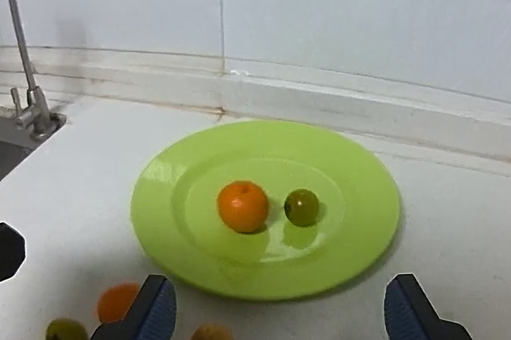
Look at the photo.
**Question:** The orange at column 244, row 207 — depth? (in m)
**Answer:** 0.322

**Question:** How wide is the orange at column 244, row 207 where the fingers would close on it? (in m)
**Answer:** 0.038

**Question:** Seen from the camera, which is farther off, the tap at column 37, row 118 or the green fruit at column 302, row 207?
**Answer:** tap

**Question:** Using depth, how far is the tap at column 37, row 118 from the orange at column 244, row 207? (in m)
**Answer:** 0.322

